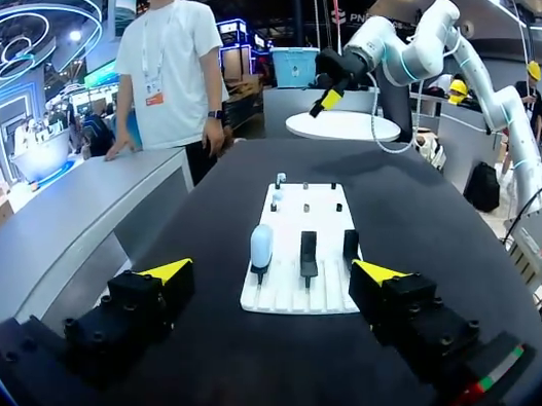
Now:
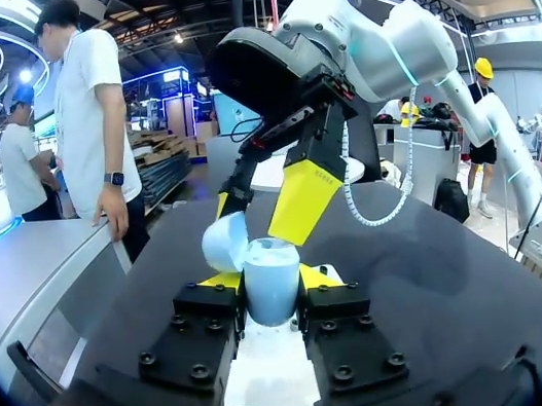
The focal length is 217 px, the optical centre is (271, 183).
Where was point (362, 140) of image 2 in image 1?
[401, 108]
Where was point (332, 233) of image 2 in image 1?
[349, 170]
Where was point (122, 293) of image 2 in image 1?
[198, 191]
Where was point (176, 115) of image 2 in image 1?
[233, 64]
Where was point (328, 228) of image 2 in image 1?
[348, 166]
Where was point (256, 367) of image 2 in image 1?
[279, 226]
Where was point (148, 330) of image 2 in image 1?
[216, 208]
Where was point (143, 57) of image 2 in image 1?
hidden
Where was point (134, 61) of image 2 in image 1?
hidden
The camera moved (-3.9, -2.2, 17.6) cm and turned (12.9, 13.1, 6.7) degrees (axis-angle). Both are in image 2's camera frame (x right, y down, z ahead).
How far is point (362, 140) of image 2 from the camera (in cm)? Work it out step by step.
Match in image 1: (401, 108)
Lens distortion: too large to triangulate
Depth ≈ 100.1 cm
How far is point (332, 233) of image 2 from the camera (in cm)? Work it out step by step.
Match in image 1: (349, 170)
Lens distortion: small
Without the rotation = (349, 170) rotated by (-12.9, -13.1, -6.7) degrees = (298, 213)
Parallax in x = 298 - 332 = -34 px
Pixels from centre = 298 - 271 = 27 px
Depth = (focal length · move right - pixels from centre · move ahead) / parallax = (217 · (-3.9) - 27 · 17.6) / (-34) = (-846.3 - 475.2) / (-34) = -1321.5 / (-34) = 38.9 cm
